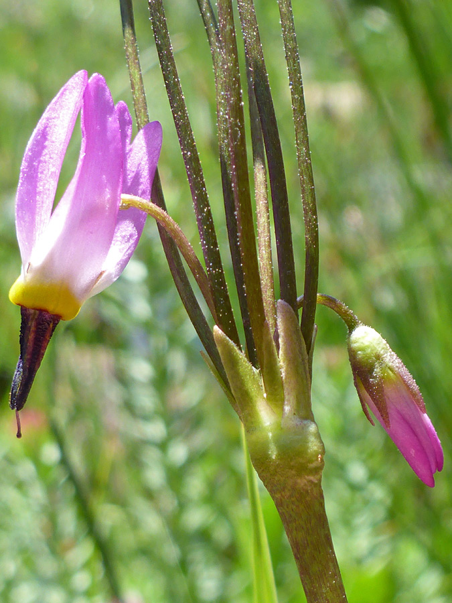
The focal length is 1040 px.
### How far should the jaws open to grab the reflexed pink petal at (87,198), in m? Number only.
0.003

### I need the actual distance from the yellow band at flower base at (45,297) to the reflexed pink petal at (87,198), not the on-screen one. Give it in m. Number only.
0.007

### The reflexed pink petal at (87,198), length end to end, in m? Number only.
0.013

### Say the depth of the reflexed pink petal at (87,198). Give it in m. Number only.
0.064

